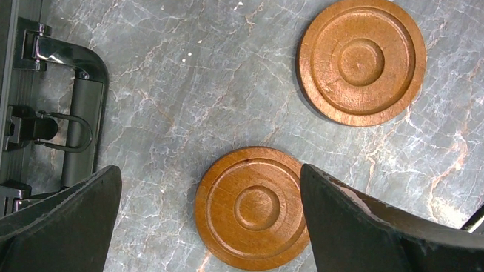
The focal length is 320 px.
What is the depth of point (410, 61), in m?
0.27
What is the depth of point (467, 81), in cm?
28.2
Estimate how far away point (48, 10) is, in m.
0.27
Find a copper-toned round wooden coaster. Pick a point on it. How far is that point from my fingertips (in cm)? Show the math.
Where the fingertips would meet: at (208, 172), depth ≈ 14.9 cm
Copper-toned round wooden coaster: at (361, 71), depth ≈ 27.4 cm
Ahead = object depth − fingertip depth = 27.4 − 14.9 = 12.5 cm
Right of the fingertips ≈ 13.0 cm
Down from the fingertips ≈ -7.1 cm
Total distance = √(ahead² + right² + down²) = √(12.5² + 13.0² + (-7.1)²) = 19.4 cm
